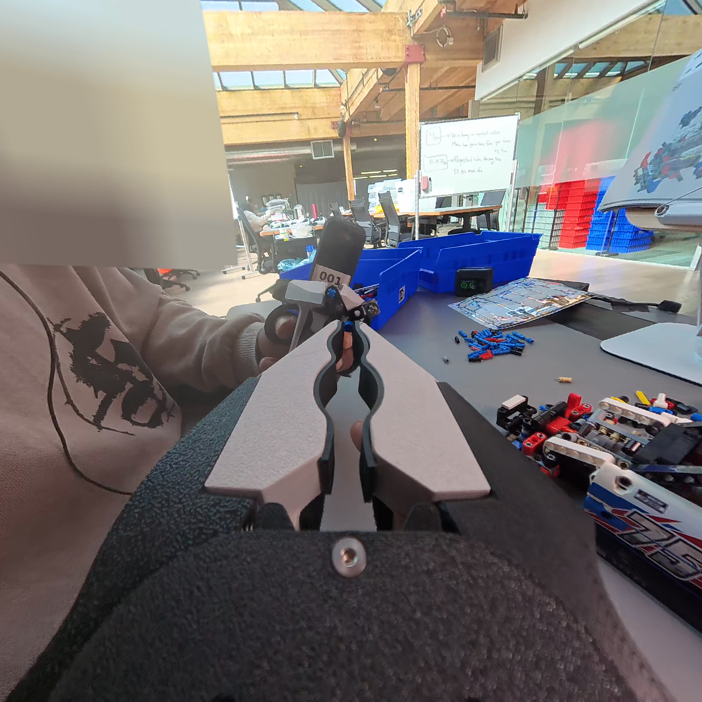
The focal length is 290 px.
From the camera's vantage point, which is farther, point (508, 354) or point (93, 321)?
point (508, 354)

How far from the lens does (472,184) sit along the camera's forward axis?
2.859m

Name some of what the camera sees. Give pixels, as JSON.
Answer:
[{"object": "blue pin", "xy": [348, 324]}]

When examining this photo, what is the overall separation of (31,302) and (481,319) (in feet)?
1.845

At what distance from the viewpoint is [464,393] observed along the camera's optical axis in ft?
1.100

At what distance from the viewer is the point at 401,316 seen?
0.586 metres

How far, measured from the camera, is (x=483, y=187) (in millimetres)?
2881

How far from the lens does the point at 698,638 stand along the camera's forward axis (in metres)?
0.141

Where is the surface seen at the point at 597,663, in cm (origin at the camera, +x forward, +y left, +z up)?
(3.9, -3.3, -4.2)

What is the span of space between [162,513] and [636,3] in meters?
5.425

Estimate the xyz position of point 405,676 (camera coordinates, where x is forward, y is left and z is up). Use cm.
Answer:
(3.8, -0.7, -4.2)

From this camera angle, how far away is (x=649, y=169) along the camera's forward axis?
352 mm

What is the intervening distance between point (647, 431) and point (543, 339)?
26.0cm

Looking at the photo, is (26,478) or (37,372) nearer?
(26,478)

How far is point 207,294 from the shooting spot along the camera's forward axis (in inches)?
159.75

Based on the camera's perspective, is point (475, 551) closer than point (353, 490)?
Yes

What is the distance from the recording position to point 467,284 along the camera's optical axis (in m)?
0.641

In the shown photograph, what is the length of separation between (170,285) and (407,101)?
15.811ft
